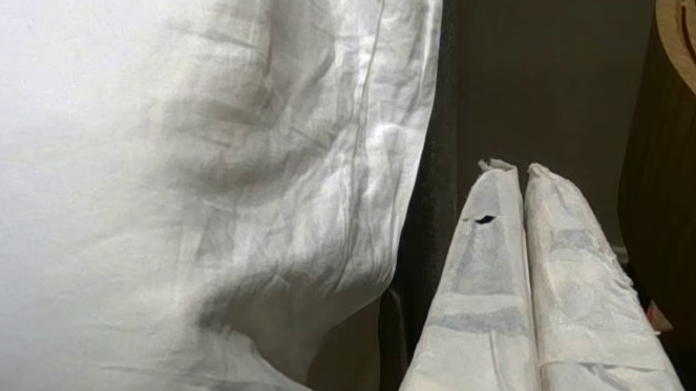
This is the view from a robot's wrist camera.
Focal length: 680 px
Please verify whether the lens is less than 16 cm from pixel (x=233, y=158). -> nope
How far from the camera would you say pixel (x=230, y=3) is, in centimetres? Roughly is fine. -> 30 cm
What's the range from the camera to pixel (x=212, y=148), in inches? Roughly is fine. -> 11 in
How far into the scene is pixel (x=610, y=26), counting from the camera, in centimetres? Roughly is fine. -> 70 cm
